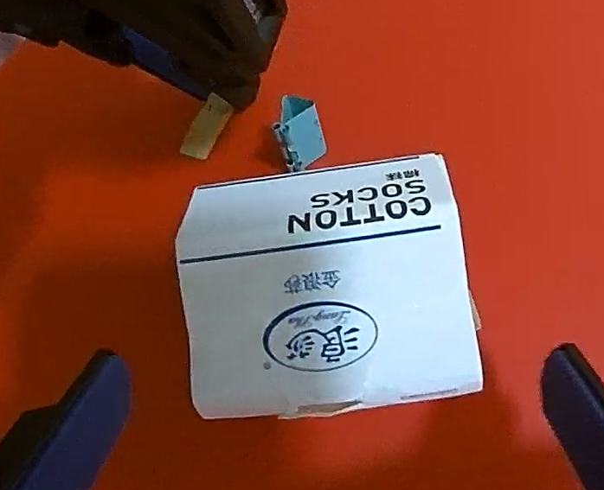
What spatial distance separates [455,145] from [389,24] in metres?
0.07

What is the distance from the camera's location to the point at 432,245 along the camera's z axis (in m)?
0.12

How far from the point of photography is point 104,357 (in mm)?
111

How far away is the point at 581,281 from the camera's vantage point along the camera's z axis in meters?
0.14

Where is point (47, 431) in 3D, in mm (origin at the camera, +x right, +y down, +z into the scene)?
(-46, 34, 84)

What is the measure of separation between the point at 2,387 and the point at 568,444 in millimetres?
179

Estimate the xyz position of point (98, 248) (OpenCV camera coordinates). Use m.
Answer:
(-0.074, 0.002, 0.185)

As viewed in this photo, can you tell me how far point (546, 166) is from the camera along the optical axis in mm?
162

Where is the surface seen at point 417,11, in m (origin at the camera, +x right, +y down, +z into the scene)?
(0.048, -0.098, 0.206)

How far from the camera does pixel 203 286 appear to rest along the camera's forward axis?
0.12 meters

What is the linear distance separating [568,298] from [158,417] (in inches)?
5.00

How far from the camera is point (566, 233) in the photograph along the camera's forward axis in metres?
0.15

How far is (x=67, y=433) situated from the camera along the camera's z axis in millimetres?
88

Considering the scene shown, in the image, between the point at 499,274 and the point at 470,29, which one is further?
the point at 470,29

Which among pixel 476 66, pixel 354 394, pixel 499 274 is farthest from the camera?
pixel 476 66

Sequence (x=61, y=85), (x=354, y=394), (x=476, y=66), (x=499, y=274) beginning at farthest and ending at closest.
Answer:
(x=61, y=85) → (x=476, y=66) → (x=499, y=274) → (x=354, y=394)

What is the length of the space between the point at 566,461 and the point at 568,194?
84mm

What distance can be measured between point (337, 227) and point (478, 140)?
3.15 inches

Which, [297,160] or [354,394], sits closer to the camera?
[354,394]

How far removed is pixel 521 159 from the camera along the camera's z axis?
16.6cm

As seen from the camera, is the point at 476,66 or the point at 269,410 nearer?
the point at 269,410

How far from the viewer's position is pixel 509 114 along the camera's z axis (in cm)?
17.4

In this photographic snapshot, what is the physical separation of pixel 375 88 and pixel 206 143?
0.216ft
